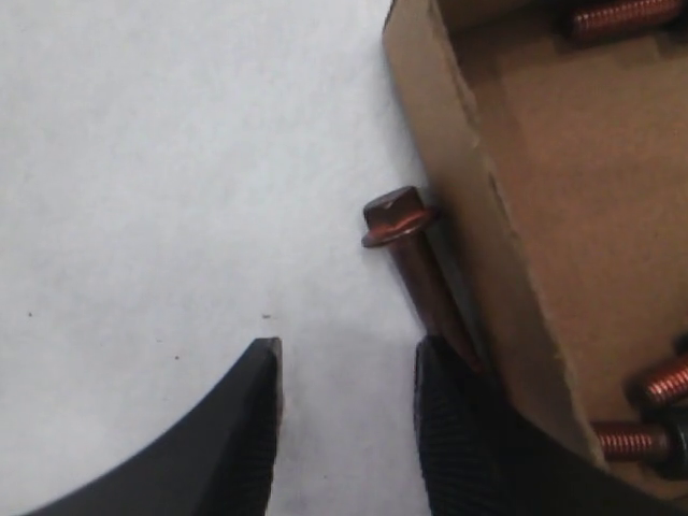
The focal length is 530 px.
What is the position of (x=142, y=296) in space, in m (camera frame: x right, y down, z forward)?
(-0.054, 0.016, 0.136)

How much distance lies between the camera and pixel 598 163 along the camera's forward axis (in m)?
0.144

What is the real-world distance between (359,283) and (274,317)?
25 mm

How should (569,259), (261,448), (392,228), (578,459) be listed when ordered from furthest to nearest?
(569,259) > (392,228) > (261,448) > (578,459)

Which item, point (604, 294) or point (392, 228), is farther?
point (604, 294)

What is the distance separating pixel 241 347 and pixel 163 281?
2.7cm

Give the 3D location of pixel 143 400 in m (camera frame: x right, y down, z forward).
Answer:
(-0.054, 0.043, 0.138)

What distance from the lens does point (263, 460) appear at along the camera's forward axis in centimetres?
10.1

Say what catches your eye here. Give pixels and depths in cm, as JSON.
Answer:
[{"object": "bolt", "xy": [419, 270], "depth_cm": 12.8}]

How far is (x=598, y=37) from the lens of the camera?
13.5cm

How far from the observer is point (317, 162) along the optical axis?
0.139m

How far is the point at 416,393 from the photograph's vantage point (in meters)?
0.124

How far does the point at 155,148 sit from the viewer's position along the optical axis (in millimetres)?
134

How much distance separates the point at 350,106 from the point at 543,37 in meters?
0.054

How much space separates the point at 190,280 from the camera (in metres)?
0.137

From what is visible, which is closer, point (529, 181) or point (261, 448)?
point (261, 448)

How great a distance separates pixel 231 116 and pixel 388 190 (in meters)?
0.045

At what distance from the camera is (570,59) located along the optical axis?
14.0 centimetres
